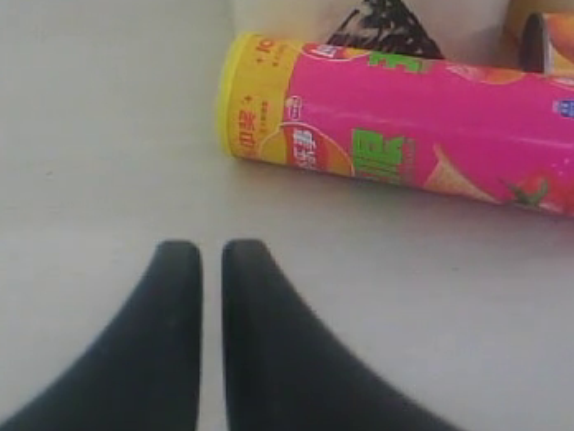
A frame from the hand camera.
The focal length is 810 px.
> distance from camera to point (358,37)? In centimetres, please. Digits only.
45.3
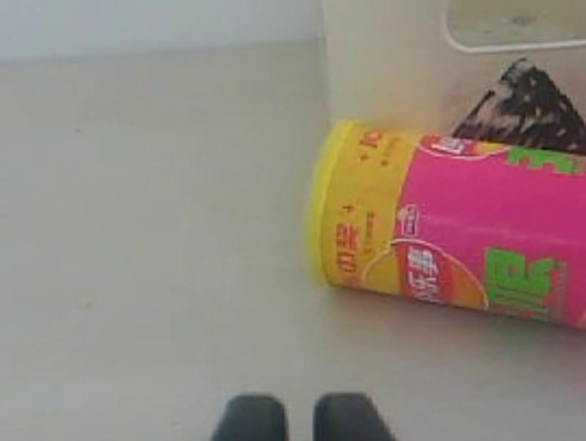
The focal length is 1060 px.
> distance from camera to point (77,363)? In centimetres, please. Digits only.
42.8
